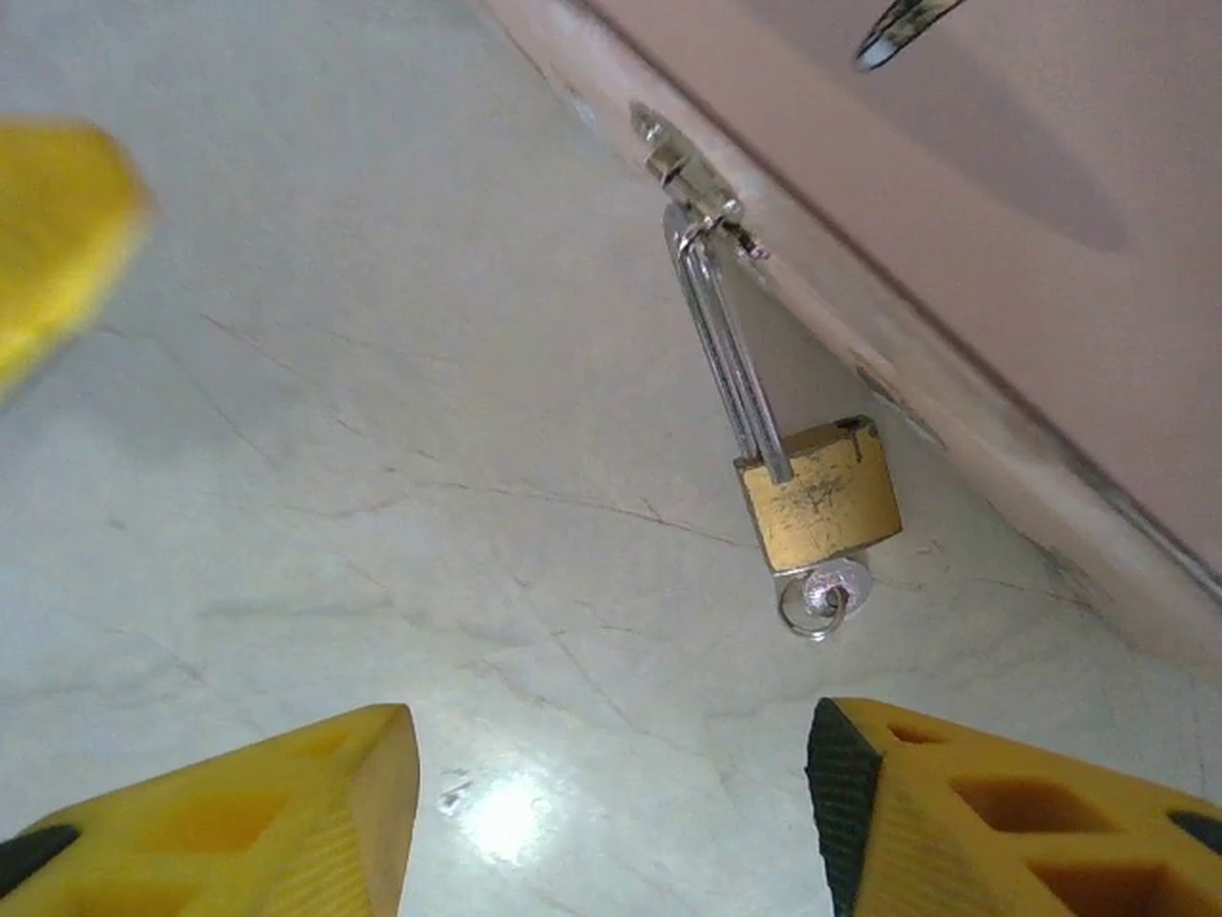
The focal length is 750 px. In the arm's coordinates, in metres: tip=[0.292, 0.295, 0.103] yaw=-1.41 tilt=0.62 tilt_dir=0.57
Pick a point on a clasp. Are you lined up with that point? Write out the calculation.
Clasp: pixel (688, 172)
Going straight down, the gripper lands at: (714, 644)
Error right in the image ≈ 0.008 m (measured parallel to the ground, though from here the point appears left of the landing spot)
Error up in the image ≈ 0.081 m
Image right, in the arm's axes = (cos(yaw), sin(yaw)) = (cos(-1.41), sin(-1.41)) = (0.160, -0.987)
Image up, in the arm's axes = (-sin(yaw), cos(yaw)) = (0.987, 0.160)
Move = error right × image right + error up × image up = 0.008 × (0.160, -0.987) + 0.081 × (0.987, 0.160) = (0.081, 0.005) m
Goal = tip + move = (0.292, 0.295) + (0.081, 0.005) = (0.373, 0.300) m
Length of the move = √(0.081² + 0.005²) = 0.081 m
Lined up (within 0.02 m)? 0.081 ≥ 0.02, so no
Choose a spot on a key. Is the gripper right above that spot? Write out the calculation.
Key: pixel (825, 598)
Going straight down, the gripper lands at: (714, 644)
Error right in the image ≈ 0.026 m
Error up in the image ≈ 0.011 m
Image right, in the arm's axes = (cos(yaw), sin(yaw)) = (cos(-1.41), sin(-1.41)) = (0.160, -0.987)
Image up, in the arm's axes = (-sin(yaw), cos(yaw)) = (0.987, 0.160)
Move = error right × image right + error up × image up = 0.026 × (0.160, -0.987) + 0.011 × (0.987, 0.160) = (0.015, -0.024) m
Goal = tip + move = (0.292, 0.295) + (0.015, -0.024) = (0.307, 0.271) m
Length of the move = √(0.015² + (-0.024)²) = 0.028 m
Lined up (within 0.02 m)? 0.028 ≥ 0.02, so no
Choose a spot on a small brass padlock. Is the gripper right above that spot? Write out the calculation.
Small brass padlock: pixel (821, 497)
Going straight down, the gripper lands at: (714, 644)
Error right in the image ≈ 0.026 m
Error up in the image ≈ 0.033 m
Image right, in the arm's axes = (cos(yaw), sin(yaw)) = (cos(-1.41), sin(-1.41)) = (0.160, -0.987)
Image up, in the arm's axes = (-sin(yaw), cos(yaw)) = (0.987, 0.160)
Move = error right × image right + error up × image up = 0.026 × (0.160, -0.987) + 0.033 × (0.987, 0.160) = (0.037, -0.020) m
Goal = tip + move = (0.292, 0.295) + (0.037, -0.020) = (0.329, 0.275) m
Length of the move = √(0.037² + (-0.020)²) = 0.042 m
Lined up (within 0.02 m)? 0.042 ≥ 0.02, so no
